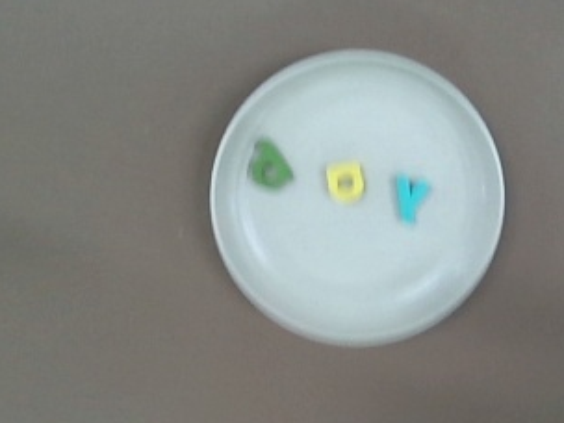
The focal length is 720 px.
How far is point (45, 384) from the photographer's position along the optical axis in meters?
0.561

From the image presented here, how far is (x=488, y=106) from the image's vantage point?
1.590 feet

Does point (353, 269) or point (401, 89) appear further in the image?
point (353, 269)

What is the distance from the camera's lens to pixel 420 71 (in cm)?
46.3

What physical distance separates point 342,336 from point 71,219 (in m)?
0.210

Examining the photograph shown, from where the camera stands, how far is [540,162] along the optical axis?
1.601 feet

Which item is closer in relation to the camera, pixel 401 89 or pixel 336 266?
pixel 401 89

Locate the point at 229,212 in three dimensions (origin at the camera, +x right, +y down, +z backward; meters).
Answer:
(-0.035, 0.002, -0.504)

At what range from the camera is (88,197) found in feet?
1.730

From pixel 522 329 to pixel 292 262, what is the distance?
177mm

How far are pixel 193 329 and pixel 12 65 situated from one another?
0.218 metres

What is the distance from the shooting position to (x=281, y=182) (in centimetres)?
50.0

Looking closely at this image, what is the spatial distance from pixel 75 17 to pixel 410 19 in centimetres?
22.1

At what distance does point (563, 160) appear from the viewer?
0.486 meters

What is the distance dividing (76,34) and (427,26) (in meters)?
0.232

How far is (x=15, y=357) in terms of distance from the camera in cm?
55.9

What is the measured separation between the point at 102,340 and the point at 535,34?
0.378 m

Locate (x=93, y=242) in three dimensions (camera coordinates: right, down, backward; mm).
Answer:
(-133, 23, -534)

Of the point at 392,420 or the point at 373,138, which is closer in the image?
the point at 373,138

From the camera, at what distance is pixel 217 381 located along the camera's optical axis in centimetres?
54.6

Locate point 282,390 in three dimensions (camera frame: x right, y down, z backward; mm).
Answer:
(1, 136, -541)
